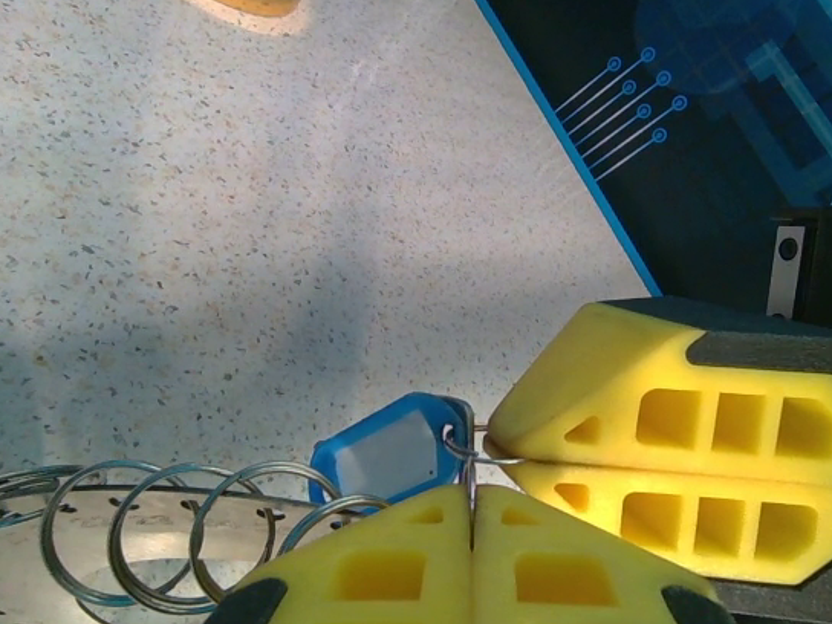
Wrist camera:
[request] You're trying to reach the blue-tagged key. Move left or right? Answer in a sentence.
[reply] To center on the blue-tagged key, the arm must translate left.
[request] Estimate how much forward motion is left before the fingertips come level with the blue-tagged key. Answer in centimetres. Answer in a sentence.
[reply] Moving straight along its axis, the tool tip reaches the level of the blue-tagged key after 2 centimeters.
